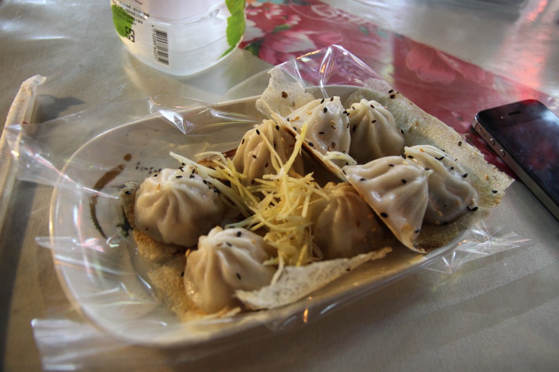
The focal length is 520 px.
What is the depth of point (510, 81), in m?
0.444
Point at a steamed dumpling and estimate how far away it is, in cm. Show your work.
Position in the image: (393, 193)
Edge pixels: (369, 162), (420, 229)
Size in the image = √((420 − 369)² + (229 − 162)²) = 84 px
Physical size ≈ 4.2 cm
Depth = focal length × physical size ÷ size in the image = 520 × 4.2 ÷ 84 = 26.0 cm
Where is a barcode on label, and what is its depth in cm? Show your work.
Position in the image: (161, 46)
Edge pixels: (158, 29), (164, 64)
Size in the image = √((164 − 158)² + (64 − 29)²) = 36 px
Physical size ≈ 2.5 cm
Depth = focal length × physical size ÷ size in the image = 520 × 2.5 ÷ 36 = 36.1 cm
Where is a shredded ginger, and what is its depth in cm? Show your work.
Position in the image: (271, 202)
Edge pixels: (212, 152), (320, 253)
Size in the image = √((320 − 212)² + (253 − 152)²) = 148 px
Physical size ≈ 7.6 cm
Depth = focal length × physical size ÷ size in the image = 520 × 7.6 ÷ 148 = 26.7 cm
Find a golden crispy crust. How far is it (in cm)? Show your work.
Position in the image: (451, 146)
Edge pixels: (379, 81), (482, 218)
Size in the image = √((482 − 379)² + (218 − 81)²) = 171 px
Physical size ≈ 9.9 cm
Depth = focal length × physical size ÷ size in the image = 520 × 9.9 ÷ 171 = 30.1 cm
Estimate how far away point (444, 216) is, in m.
0.271
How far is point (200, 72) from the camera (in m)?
0.405
